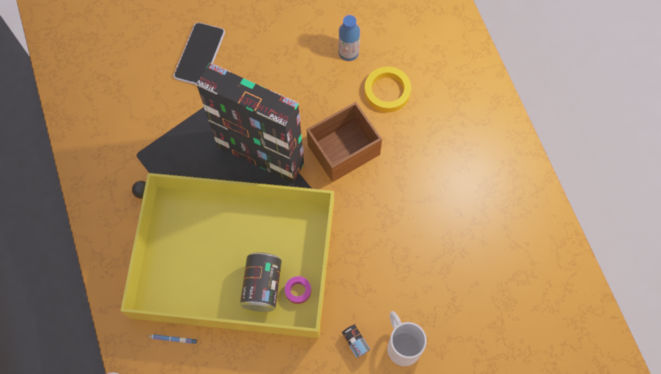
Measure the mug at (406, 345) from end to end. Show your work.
Physical size ≈ 8.4 cm
Opposite edges: (405, 366), (408, 323)
Size in the image = √((408 - 405)² + (366 - 323)²) = 43 px
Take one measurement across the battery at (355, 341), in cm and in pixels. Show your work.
Physical size ≈ 6.1 cm
Opposite edges: (348, 328), (363, 354)
Size in the image = √((363 - 348)² + (354 - 328)²) = 30 px
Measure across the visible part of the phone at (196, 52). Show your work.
Physical size ≈ 7.6 cm
Opposite edges: (185, 48), (214, 60)
Size in the image = √((214 - 185)² + (60 - 48)²) = 31 px
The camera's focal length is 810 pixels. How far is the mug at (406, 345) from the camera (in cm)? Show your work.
Distance from the camera = focal length × physical size / size in the image = 810 × 8.4 / 43 = 158.2 cm
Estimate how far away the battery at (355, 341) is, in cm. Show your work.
Distance from the camera = focal length × physical size / size in the image = 810 × 6.1 / 30 = 164.7 cm
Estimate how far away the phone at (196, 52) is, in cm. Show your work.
Distance from the camera = focal length × physical size / size in the image = 810 × 7.6 / 31 = 198.6 cm
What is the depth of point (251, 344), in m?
1.670
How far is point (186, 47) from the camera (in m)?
1.909
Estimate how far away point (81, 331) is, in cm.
214.0
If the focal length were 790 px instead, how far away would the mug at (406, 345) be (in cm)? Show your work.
Distance from the camera = focal length × physical size / size in the image = 790 × 8.4 / 43 = 154.3 cm
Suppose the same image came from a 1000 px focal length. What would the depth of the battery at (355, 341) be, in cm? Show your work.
Distance from the camera = focal length × physical size / size in the image = 1000 × 6.1 / 30 = 203.3 cm
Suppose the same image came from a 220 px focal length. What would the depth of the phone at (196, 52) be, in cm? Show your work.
Distance from the camera = focal length × physical size / size in the image = 220 × 7.6 / 31 = 53.9 cm
